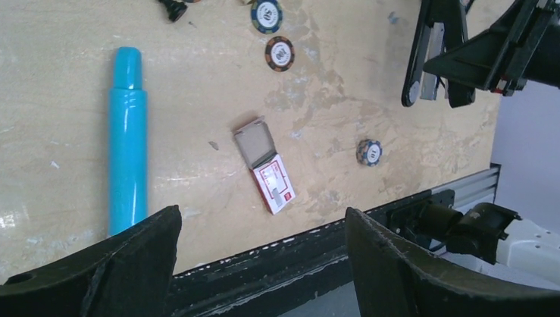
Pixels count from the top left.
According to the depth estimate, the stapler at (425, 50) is 40.5 cm from the camera.
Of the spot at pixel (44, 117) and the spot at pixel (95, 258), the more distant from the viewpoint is the spot at pixel (44, 117).
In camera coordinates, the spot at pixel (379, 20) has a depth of 45.9 cm.
